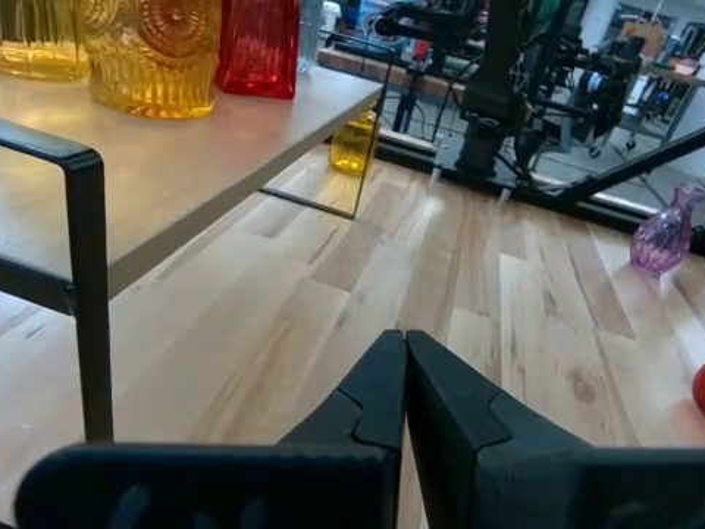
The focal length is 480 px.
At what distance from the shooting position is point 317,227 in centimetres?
50.3

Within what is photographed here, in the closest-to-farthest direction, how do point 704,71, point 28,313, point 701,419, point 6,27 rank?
point 6,27, point 28,313, point 701,419, point 704,71

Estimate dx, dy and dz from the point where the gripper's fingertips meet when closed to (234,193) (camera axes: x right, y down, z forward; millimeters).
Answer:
(-62, -49, 88)

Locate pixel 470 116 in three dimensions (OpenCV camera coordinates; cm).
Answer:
(17.2, -21.4, 68.7)

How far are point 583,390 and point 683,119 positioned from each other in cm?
511.1

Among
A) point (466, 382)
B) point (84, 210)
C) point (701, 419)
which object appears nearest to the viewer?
point (466, 382)

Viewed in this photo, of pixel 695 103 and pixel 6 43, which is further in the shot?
pixel 695 103

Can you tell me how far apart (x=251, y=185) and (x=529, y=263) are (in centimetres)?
40.6

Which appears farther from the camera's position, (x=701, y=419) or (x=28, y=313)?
(x=701, y=419)

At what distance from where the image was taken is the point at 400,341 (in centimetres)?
9.6

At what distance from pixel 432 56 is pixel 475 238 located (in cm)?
146.4

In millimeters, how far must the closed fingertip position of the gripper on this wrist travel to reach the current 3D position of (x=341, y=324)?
261

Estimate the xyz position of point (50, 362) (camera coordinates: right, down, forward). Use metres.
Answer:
(-0.176, 0.057, 0.280)

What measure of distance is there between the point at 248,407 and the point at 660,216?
54.1 cm

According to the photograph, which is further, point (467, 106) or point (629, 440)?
point (467, 106)

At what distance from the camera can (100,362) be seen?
13.4cm

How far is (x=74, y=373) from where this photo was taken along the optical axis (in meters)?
0.277

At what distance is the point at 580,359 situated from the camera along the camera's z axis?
1.295ft

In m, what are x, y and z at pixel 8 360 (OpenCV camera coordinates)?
(-0.197, 0.055, 0.275)

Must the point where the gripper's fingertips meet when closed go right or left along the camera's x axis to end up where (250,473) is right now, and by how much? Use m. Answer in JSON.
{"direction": "left", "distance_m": 0.021}

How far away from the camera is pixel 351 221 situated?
530 mm

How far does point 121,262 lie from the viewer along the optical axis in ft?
0.449

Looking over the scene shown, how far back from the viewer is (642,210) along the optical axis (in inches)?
28.99

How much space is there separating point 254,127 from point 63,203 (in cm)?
13.1

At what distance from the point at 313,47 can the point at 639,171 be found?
0.496m

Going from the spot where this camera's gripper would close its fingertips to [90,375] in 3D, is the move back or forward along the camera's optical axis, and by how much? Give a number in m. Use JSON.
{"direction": "forward", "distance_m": 0.024}

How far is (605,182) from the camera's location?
2.211 feet
